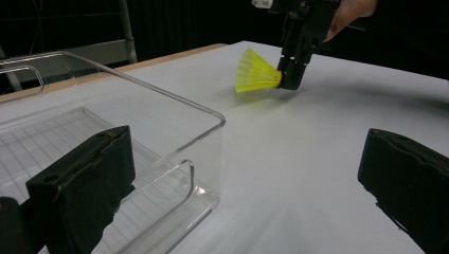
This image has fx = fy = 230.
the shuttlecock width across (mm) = 57
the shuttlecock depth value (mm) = 330
